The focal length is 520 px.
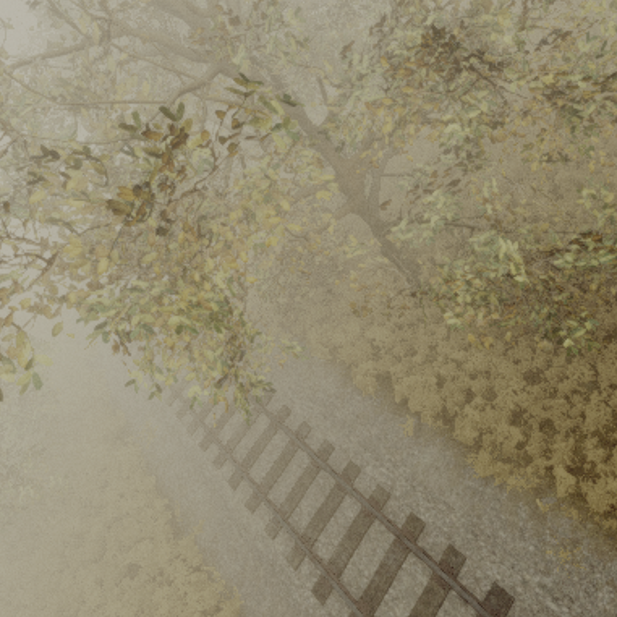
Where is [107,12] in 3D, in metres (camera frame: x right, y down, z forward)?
(-3.11, -4.63, 7.64)

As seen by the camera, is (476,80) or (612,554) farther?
(612,554)

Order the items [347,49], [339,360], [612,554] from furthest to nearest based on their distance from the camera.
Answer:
[339,360] > [612,554] > [347,49]

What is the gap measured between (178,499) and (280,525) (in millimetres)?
4419

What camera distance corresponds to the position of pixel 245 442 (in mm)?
15713

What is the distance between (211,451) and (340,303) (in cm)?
583

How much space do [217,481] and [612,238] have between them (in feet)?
39.1

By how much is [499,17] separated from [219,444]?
43.5 ft

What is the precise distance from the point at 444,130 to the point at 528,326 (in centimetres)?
641

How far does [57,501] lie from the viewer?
20.9 m

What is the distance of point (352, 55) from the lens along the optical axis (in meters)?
9.45

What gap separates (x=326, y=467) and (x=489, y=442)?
3906mm

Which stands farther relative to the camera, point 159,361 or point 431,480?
point 159,361

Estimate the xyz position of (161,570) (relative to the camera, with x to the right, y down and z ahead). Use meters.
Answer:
(-3.98, 7.05, 16.01)

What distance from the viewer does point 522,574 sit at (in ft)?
31.7

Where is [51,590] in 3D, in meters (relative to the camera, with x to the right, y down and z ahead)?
(-7.81, 8.41, 18.13)

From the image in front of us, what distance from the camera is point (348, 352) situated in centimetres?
1557

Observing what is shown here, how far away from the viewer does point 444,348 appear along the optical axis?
13.6 m

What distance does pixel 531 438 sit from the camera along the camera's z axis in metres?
11.2

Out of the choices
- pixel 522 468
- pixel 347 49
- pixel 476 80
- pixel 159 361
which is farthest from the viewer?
pixel 159 361

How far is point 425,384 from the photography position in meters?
13.5

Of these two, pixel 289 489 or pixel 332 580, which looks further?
pixel 289 489

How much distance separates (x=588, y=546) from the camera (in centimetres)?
932
